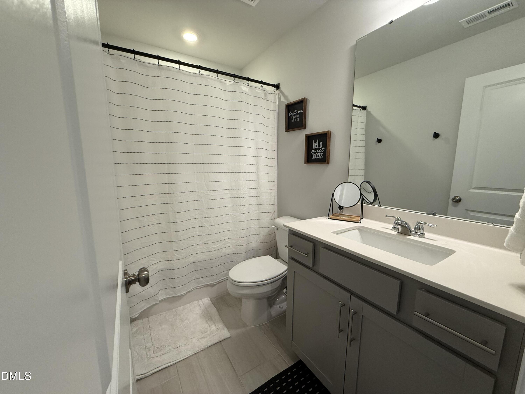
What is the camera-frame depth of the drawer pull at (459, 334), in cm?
64.7
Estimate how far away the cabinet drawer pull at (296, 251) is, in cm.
121.9
